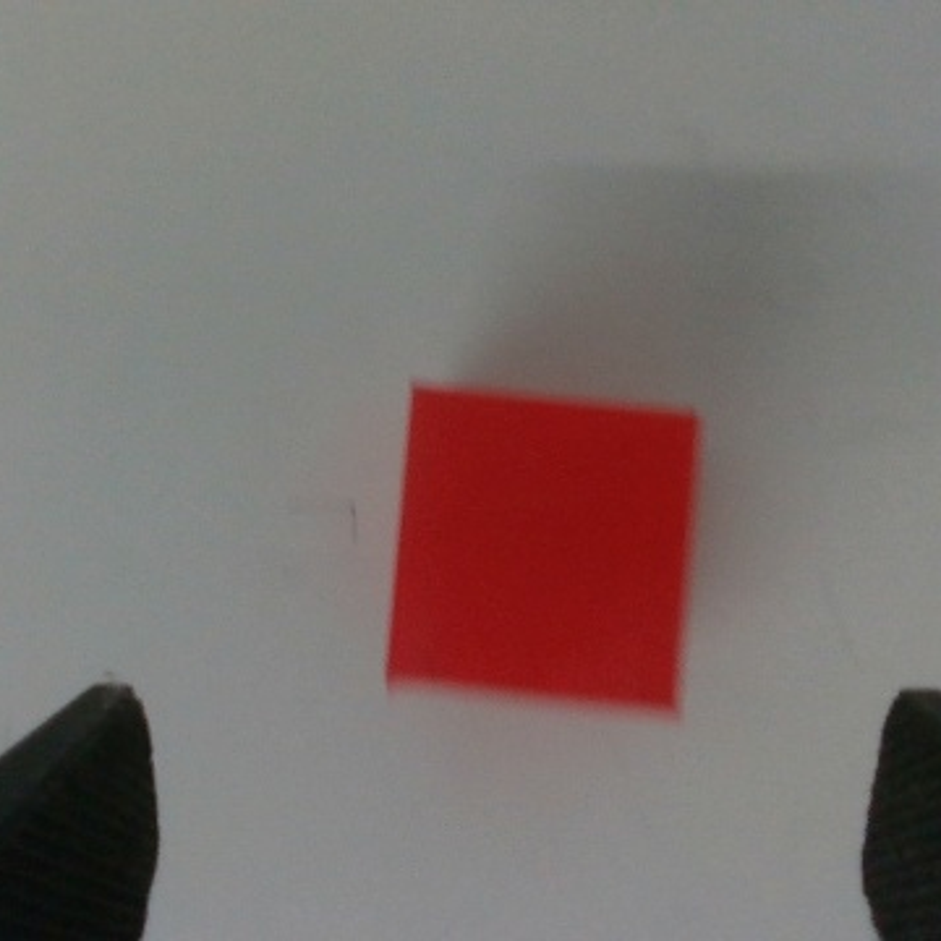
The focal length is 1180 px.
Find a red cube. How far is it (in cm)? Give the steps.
Location: (542, 550)
Edges: (530, 692), (558, 400)
Size in the image = √((558 − 530)² + (692 − 400)²) = 293 px
Real size ≈ 5.0 cm
Distance from the camera = focal length × real size / size in the image = 1180 × 5.0 / 293 = 20.1 cm
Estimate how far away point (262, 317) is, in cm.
25.1
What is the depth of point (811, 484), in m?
0.24
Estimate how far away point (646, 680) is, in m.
0.20
